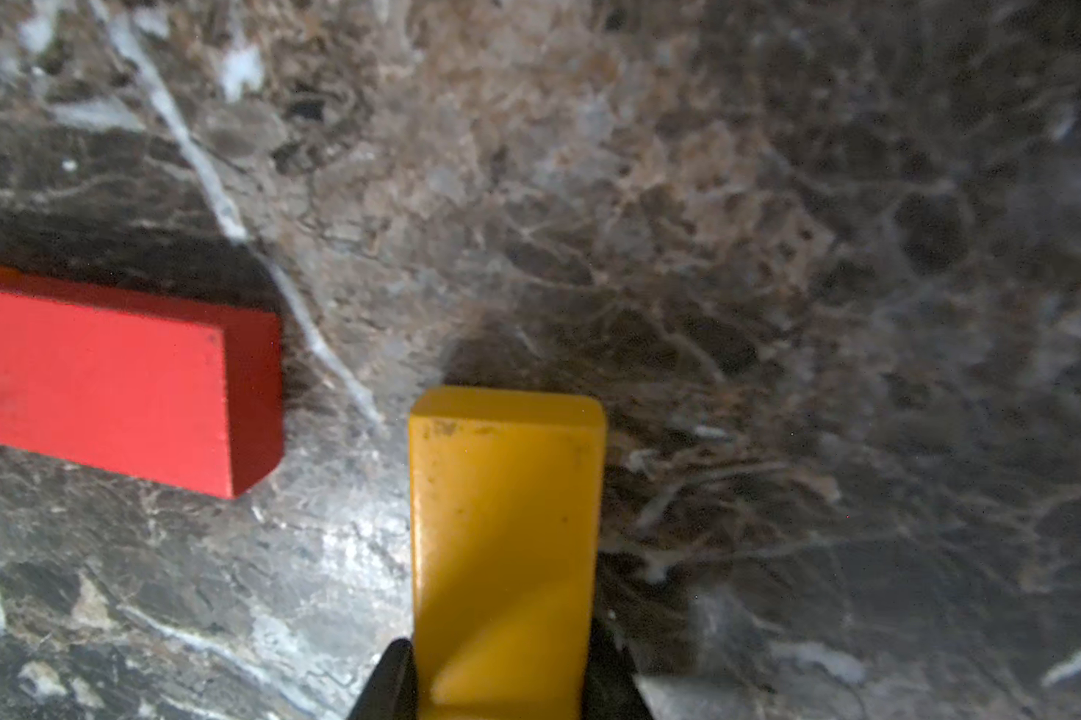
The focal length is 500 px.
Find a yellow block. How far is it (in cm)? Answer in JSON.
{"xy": [505, 452], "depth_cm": 7.3}
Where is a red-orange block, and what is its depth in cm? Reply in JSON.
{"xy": [109, 378], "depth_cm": 8.7}
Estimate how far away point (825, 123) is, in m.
0.068
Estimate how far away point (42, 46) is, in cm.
9.0
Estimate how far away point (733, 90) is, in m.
0.069
